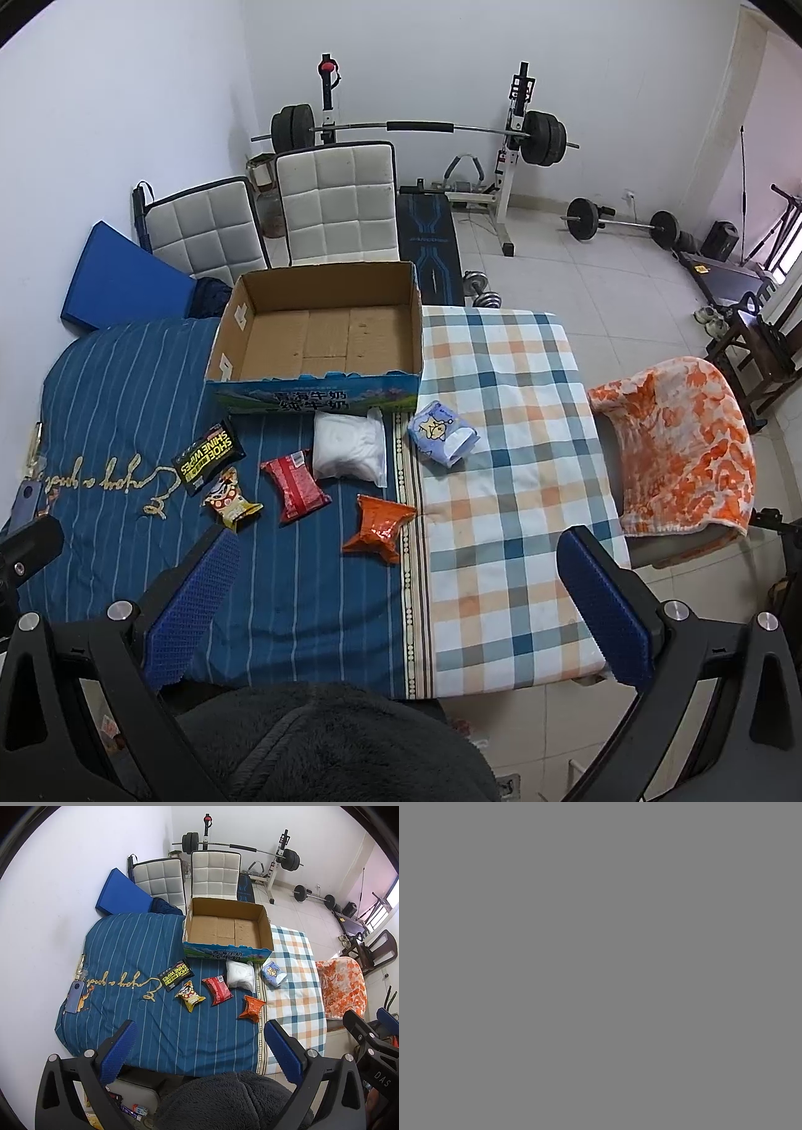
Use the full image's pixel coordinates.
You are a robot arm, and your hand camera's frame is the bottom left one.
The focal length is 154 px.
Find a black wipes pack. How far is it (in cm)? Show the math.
Pixel: (176, 975)
Opposite edges: (162, 984), (189, 966)
Apparent size = sqrt((189 - 162)^2 + (984 - 966)^2) = 32 px
Actual size ≈ 12.6 cm
Depth = focal length * actual size / apparent size = 154 * 12.6 / 32 = 60.6 cm
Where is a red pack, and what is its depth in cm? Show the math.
Pixel: (217, 990)
Opposite edges: (212, 977), (223, 1002)
Apparent size = sqrt((223 - 212)^2 + (1002 - 977)^2) = 27 px
Actual size ≈ 9.6 cm
Depth = focal length * actual size / apparent size = 154 * 9.6 / 27 = 54.8 cm
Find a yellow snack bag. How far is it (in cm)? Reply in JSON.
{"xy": [189, 996], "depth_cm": 51.5}
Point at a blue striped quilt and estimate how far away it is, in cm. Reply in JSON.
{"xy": [120, 955], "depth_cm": 60.3}
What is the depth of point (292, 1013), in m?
0.523
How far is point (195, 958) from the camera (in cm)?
61.6
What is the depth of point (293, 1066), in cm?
6.5
